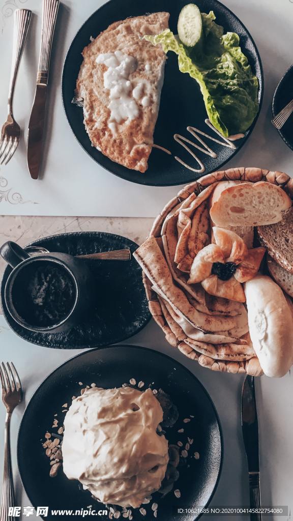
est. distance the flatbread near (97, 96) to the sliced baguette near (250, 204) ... 282 mm.
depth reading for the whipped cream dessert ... 739 mm.
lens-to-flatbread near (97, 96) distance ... 853 mm.
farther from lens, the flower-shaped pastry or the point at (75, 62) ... The point at (75, 62).
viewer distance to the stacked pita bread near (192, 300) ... 754 mm.
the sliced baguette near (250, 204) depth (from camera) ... 732 mm.
